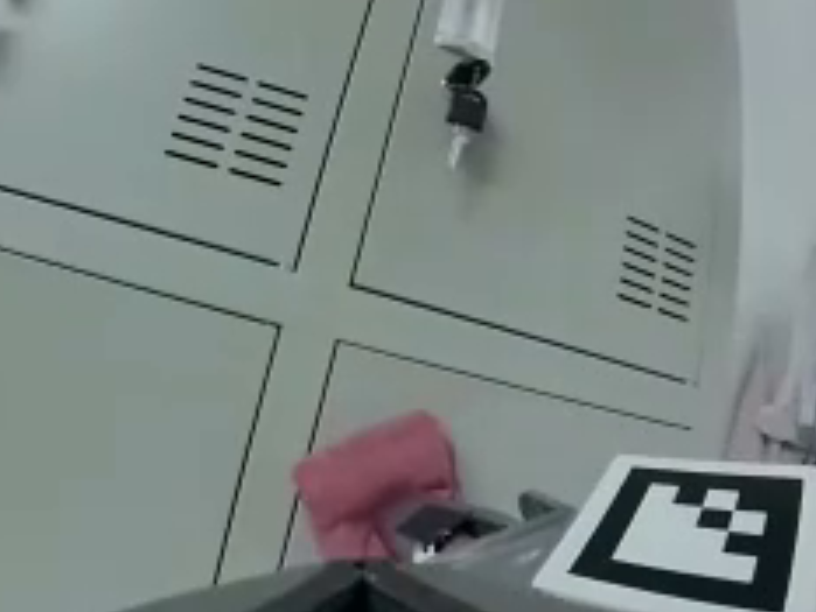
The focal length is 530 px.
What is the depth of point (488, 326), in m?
0.304
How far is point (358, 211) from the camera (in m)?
0.293
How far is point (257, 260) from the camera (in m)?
0.278
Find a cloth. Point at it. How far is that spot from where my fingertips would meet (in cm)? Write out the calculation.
Where the fingertips would meet: at (384, 550), depth ~ 11.0 cm
Cloth: at (379, 477), depth ~ 25.4 cm
Ahead = object depth - fingertip depth = 25.4 - 11.0 = 14.4 cm
Right of the fingertips ~ 0.8 cm
Down from the fingertips ~ 3.1 cm
Total distance = sqrt(ahead**2 + right**2 + down**2) = sqrt(14.4**2 + 0.8**2 + 3.1**2) = 14.8 cm
